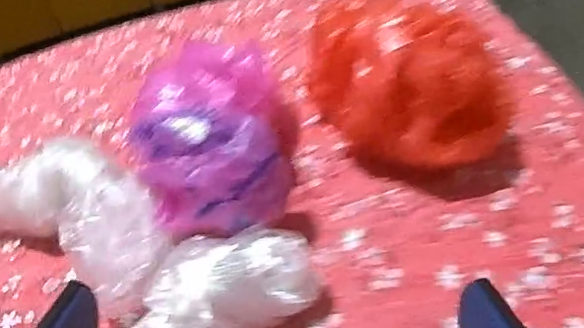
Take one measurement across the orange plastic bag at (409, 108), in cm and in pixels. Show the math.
Real span ≈ 7.1 cm
Edges: (403, 166), (421, 3)
Span in pixels = √((421 - 403)² + (166 - 3)²) = 164 px
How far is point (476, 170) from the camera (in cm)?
20.6
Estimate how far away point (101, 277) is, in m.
0.168
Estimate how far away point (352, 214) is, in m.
0.202
